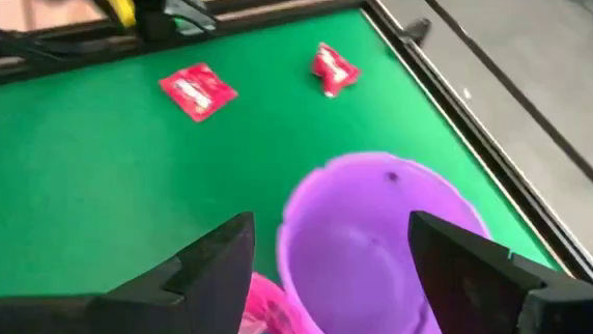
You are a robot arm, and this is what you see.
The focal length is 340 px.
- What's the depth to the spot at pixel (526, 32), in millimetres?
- I'd say 2072 millimetres.
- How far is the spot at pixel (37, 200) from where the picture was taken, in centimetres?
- About 38 centimetres from the camera.
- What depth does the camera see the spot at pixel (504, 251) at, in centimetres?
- I'd say 7 centimetres.
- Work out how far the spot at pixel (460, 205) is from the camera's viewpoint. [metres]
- I'd estimate 0.29 metres.
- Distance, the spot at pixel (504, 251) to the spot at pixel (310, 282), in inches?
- Around 12 inches.
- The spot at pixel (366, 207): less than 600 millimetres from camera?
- Yes.
